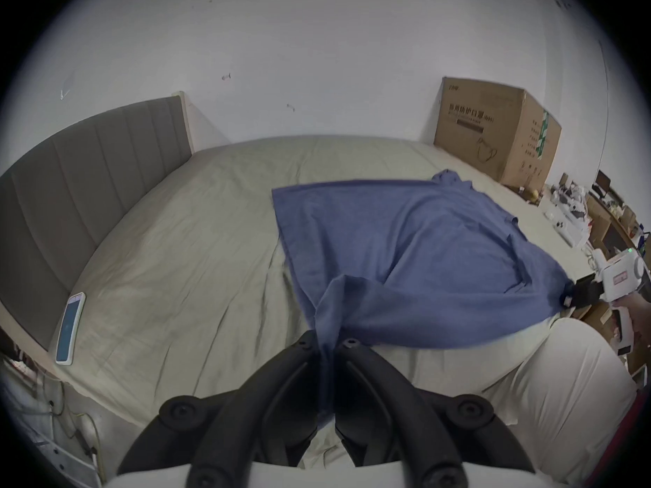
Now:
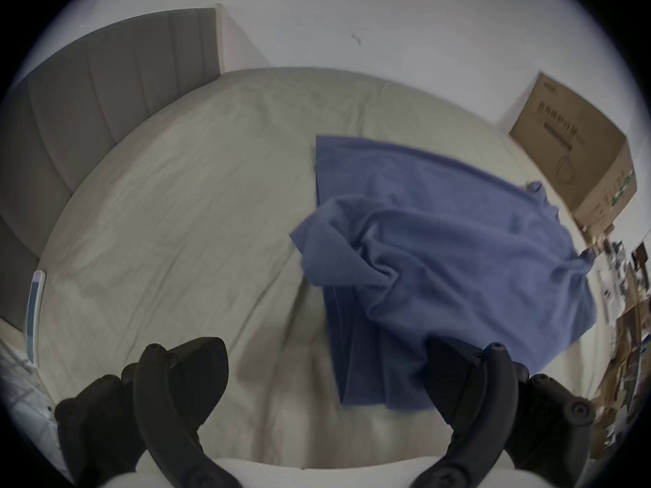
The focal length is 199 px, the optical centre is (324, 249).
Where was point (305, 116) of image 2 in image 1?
[263, 180]
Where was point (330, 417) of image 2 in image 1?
[294, 292]
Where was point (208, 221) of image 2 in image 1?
[224, 236]
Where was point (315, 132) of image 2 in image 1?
[271, 188]
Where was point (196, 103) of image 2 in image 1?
[186, 180]
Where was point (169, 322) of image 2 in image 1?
[212, 277]
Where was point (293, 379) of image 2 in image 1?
[275, 280]
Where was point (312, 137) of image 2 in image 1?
[269, 191]
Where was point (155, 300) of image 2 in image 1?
[202, 271]
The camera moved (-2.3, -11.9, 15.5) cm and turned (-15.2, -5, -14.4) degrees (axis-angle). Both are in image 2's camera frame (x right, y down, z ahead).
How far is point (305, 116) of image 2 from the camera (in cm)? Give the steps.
Match in image 1: (263, 180)
Lens distortion: too large to triangulate
Depth ≈ 27.5 cm
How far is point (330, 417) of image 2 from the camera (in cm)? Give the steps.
Match in image 1: (294, 292)
Lens distortion: too large to triangulate
Depth ≈ 9.0 cm
